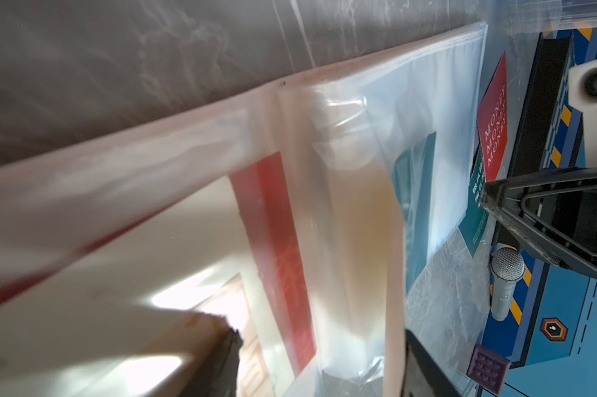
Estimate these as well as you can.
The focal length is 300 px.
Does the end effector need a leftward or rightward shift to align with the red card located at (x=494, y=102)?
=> right
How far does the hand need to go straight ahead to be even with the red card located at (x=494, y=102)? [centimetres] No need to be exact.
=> about 27 centimeters
